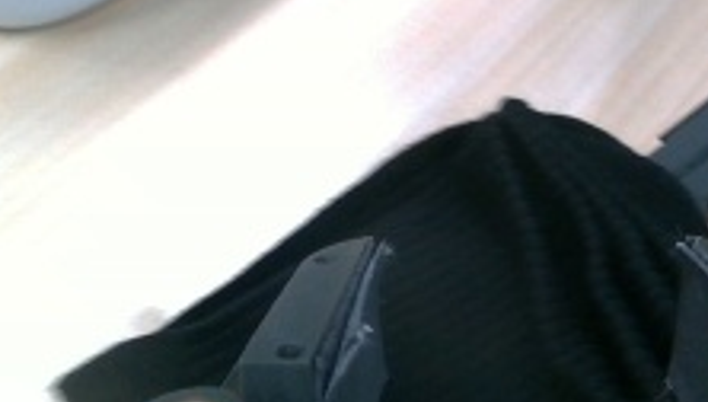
For my depth test, please say which of pixel x=62, y=215 and pixel x=387, y=1 is the farther object.
pixel x=387, y=1

Identify the one closer to the camera: pixel x=703, y=218 or pixel x=342, y=196.
pixel x=703, y=218

pixel x=161, y=362 or pixel x=403, y=141 nearer to camera
pixel x=161, y=362

From this vantage point, how far off is pixel x=129, y=291?
roughly 6.4 inches

How far is pixel x=703, y=218 away from pixel x=403, y=141?
roughly 3.1 inches

How distant is pixel x=161, y=362 from pixel x=342, y=196?
roughly 2.5 inches

